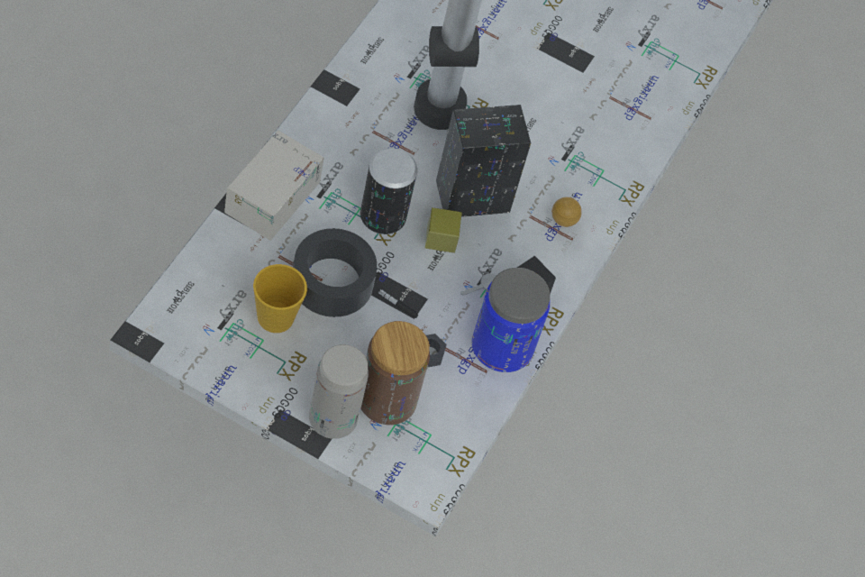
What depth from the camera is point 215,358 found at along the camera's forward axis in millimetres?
2734

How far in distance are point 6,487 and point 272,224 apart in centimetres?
81.5

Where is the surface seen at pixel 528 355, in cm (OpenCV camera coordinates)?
(12.9, 9.0, 276.2)

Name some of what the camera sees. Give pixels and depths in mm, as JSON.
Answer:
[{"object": "ball", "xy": [566, 212], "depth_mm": 2894}, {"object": "box", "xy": [483, 160], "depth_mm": 2798}]

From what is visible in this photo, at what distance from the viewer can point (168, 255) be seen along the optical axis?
361.3 cm

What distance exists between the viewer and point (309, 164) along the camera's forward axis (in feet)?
9.341

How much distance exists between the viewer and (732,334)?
12.113 feet

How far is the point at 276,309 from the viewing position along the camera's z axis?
2697 millimetres

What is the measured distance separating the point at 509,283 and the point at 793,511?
104.4 centimetres

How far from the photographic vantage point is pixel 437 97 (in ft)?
9.676

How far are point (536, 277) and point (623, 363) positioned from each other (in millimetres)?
954

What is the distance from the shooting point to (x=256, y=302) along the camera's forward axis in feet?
8.929

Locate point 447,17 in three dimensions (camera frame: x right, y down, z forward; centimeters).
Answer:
(2.0, -37.0, 281.5)

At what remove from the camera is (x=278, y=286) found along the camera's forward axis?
2764mm

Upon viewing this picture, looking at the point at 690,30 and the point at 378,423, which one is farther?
the point at 690,30

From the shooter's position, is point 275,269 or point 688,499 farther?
point 688,499

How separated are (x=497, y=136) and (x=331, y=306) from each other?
321 millimetres

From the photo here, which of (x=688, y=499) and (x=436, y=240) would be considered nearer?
(x=436, y=240)
